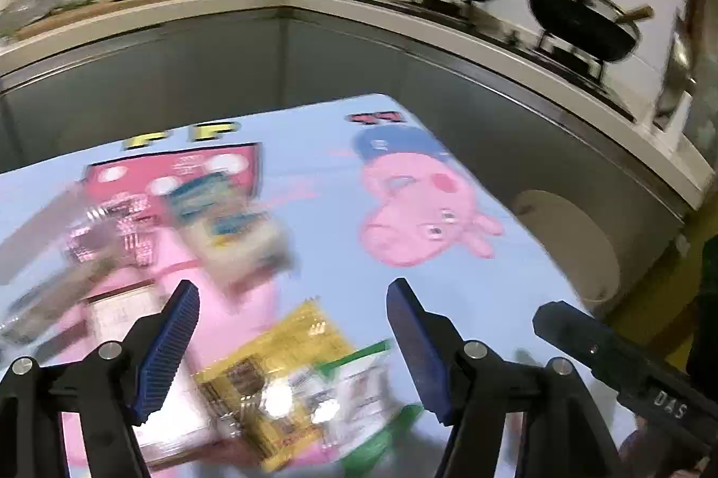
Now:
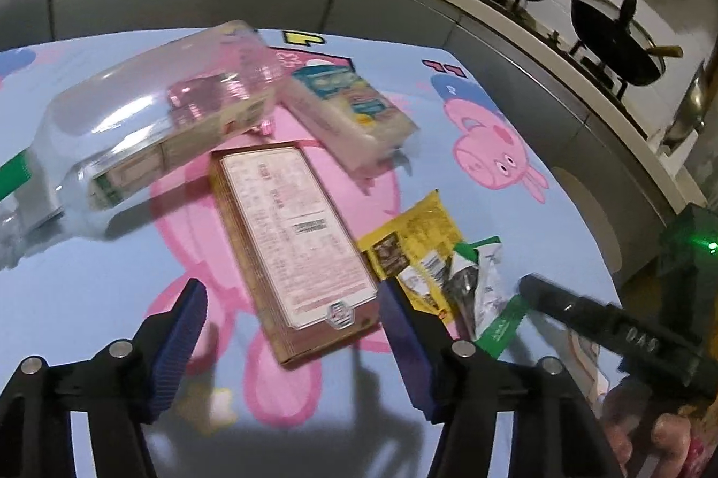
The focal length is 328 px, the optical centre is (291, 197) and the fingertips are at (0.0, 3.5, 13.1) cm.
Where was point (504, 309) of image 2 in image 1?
[393, 417]
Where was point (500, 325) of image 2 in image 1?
[376, 442]
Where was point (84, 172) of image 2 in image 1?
[9, 317]
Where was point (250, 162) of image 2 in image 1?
[109, 308]
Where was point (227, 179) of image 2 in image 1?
[93, 325]
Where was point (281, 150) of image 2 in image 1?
[137, 291]
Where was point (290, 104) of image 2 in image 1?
[173, 225]
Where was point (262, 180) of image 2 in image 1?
[115, 326]
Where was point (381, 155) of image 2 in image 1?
[246, 272]
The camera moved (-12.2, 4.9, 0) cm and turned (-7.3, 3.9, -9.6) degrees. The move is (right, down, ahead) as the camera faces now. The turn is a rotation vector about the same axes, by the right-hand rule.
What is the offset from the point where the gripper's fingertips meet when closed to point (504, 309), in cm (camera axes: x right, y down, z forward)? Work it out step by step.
Same point in image 1: (393, 417)
Lens distortion: too large to triangulate
Estimated depth: about 18.4 cm
Right of the camera: about 14.8 cm
Down from the camera: about 7.8 cm
From the fingertips = (right, down, depth) - fingertips = (14.8, 7.8, 18.4) - (0.0, 3.5, 13.1) = (14.8, 4.3, 5.3) cm
Is that point where the fingertips would close? no
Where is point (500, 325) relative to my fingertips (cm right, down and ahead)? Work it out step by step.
Same point in image 1: (376, 442)
Lens distortion: too large to triangulate
Estimated depth: about 17.2 cm
Right of the camera: about 13.8 cm
Down from the camera: about 8.4 cm
From the fingertips = (right, down, depth) - fingertips = (13.8, 8.4, 17.2) - (0.0, 3.5, 13.1) = (13.8, 4.9, 4.1) cm
Is that point where the fingertips would close? no
